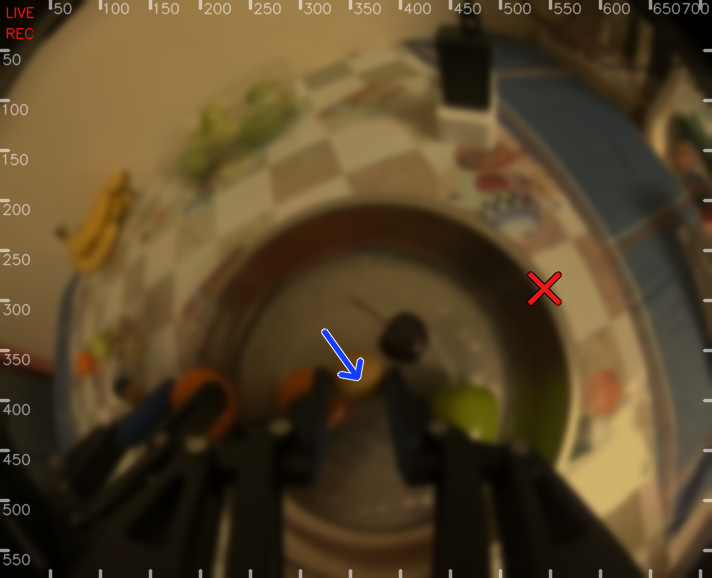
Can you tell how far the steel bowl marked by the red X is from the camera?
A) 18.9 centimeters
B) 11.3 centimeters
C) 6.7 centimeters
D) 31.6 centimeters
B)
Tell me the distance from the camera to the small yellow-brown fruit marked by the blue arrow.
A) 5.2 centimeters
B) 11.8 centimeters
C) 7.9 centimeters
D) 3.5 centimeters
B)
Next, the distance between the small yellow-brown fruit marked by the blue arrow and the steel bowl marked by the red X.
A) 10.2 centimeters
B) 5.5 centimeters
A)
